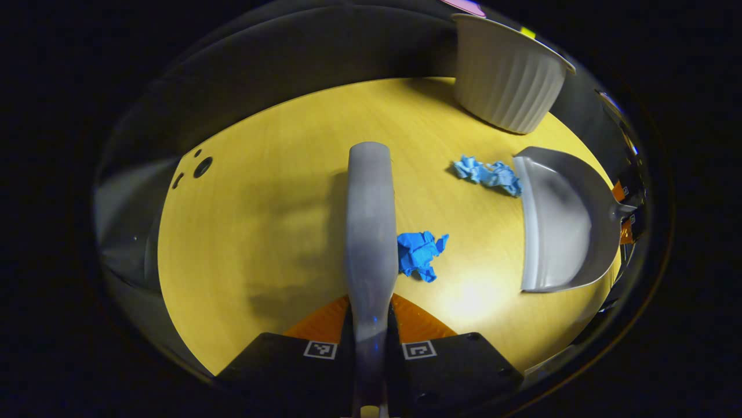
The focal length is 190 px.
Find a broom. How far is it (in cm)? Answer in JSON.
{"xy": [371, 226], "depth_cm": 11.6}
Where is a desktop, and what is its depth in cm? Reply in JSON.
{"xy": [261, 231], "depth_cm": 17.3}
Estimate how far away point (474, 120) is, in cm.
24.1
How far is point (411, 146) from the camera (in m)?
0.214
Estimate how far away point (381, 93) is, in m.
0.289
